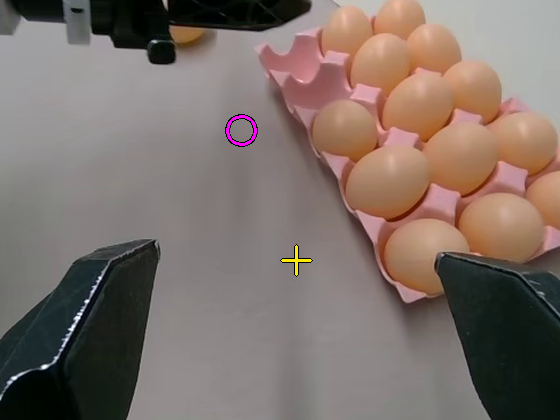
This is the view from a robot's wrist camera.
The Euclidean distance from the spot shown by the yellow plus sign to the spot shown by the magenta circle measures 122 millimeters.
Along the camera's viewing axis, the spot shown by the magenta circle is 342 millimeters out.
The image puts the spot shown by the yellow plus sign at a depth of 268 millimeters.
